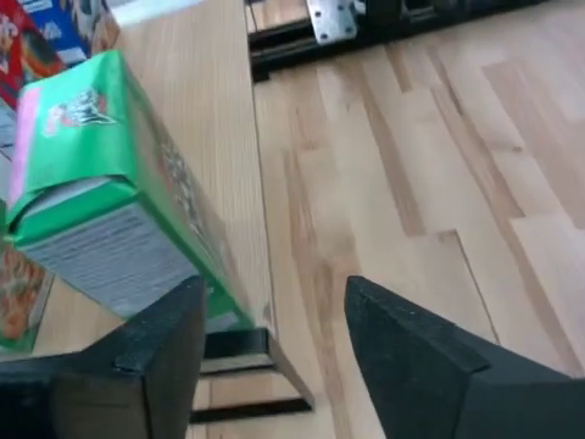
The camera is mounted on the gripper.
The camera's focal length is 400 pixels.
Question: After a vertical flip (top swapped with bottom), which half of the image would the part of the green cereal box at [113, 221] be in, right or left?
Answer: Left.

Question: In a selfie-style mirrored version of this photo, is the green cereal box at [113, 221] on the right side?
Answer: Yes.

